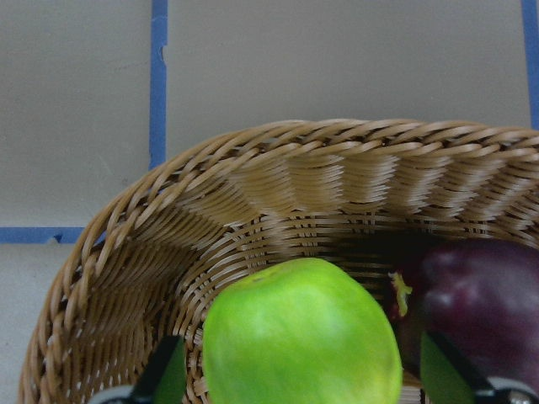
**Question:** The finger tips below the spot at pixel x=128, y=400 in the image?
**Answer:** Nope

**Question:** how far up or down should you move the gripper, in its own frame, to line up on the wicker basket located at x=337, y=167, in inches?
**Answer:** up: 2.8

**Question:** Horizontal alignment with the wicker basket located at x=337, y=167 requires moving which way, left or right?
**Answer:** right

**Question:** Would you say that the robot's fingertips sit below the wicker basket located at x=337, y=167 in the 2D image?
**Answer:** Yep

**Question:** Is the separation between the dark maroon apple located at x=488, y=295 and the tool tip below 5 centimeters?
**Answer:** Nope

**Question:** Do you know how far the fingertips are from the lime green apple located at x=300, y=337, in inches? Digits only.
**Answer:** 0.6

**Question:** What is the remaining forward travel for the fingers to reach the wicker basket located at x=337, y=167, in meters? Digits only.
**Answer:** 0.026

